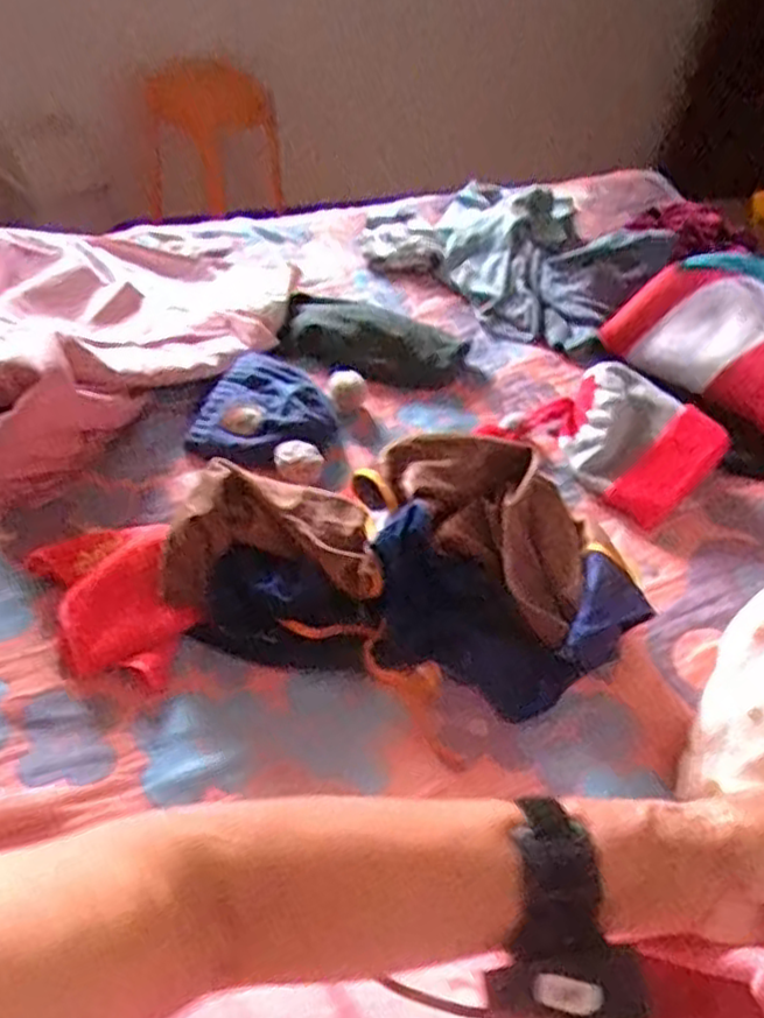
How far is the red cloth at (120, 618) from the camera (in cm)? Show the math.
Endpoints: (104, 529), (151, 692)
True size ≈ 14.9 cm
Apparent size = √((151 − 104)² + (692 − 529)²) = 170 px
Focal length ≈ 800 px
Depth = focal length × true size / apparent size = 800 × 14.9 / 170 = 70.1 cm
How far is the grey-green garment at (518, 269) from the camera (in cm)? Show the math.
Endpoints: (370, 213), (625, 303)
True size ≈ 38.3 cm
Apparent size = √((625 − 370)² + (303 − 213)²) = 270 px
Depth = focal length × true size / apparent size = 800 × 38.3 / 270 = 113.5 cm
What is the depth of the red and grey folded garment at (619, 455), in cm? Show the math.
Endpoints: (488, 422), (661, 522)
True size ≈ 21.7 cm
Apparent size = √((661 − 488)² + (522 − 422)²) = 200 px
Depth = focal length × true size / apparent size = 800 × 21.7 / 200 = 86.8 cm
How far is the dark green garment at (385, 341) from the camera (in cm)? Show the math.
Endpoints: (285, 319), (464, 365)
True size ≈ 22.8 cm
Apparent size = √((464 − 285)² + (365 − 319)²) = 185 px
Depth = focal length × true size / apparent size = 800 × 22.8 / 185 = 98.6 cm
